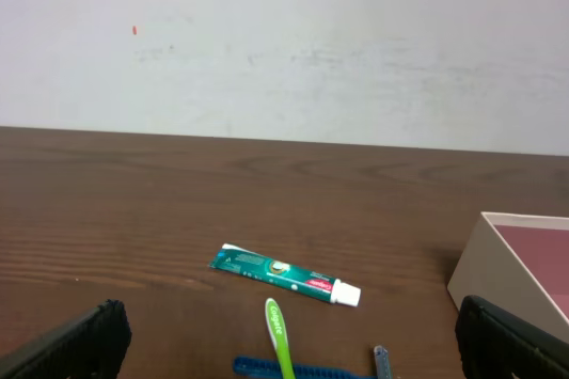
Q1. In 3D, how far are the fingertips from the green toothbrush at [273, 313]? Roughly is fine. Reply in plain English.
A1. The green toothbrush at [273, 313] is located 19 cm from the end effector's fingertips.

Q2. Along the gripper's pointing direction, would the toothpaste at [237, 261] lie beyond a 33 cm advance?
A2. no

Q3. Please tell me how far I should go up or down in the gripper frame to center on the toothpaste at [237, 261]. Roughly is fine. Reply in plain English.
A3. The TCP, moving up or down in the gripper frame to center on the toothpaste at [237, 261], needs to go 13 cm down.

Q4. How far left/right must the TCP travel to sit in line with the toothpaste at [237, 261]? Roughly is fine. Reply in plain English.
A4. Laterally, the toothpaste at [237, 261] lies away from the gripper tips by 4 cm left.

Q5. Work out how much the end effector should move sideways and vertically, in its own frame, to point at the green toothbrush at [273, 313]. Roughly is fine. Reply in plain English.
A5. Aligning the claw with the green toothbrush at [273, 313] in the gripper's frame takes 1 cm left and 14 cm down.

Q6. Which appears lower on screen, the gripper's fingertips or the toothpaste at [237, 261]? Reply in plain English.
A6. The gripper's fingertips are lower in the photo.

